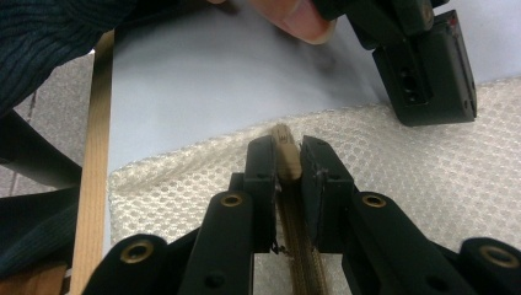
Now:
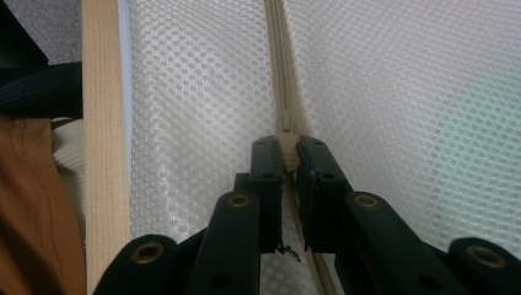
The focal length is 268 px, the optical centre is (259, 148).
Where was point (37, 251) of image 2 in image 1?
out of view
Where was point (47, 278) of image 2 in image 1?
out of view
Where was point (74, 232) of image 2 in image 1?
out of view
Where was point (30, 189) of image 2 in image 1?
out of view
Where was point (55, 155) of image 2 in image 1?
out of view
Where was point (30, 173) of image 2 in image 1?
out of view
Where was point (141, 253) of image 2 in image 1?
on the gripper
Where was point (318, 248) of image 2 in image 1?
on the gripper
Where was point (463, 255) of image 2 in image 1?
on the gripper
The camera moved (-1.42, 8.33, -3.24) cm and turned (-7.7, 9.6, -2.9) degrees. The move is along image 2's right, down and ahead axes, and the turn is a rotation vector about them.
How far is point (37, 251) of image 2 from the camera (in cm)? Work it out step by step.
Same point in image 1: out of view, so can't triangulate
Depth by eye ≈ 15.7 cm
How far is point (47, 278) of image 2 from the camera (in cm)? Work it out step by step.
Same point in image 1: out of view, so can't triangulate
Depth by eye ≈ 15.5 cm
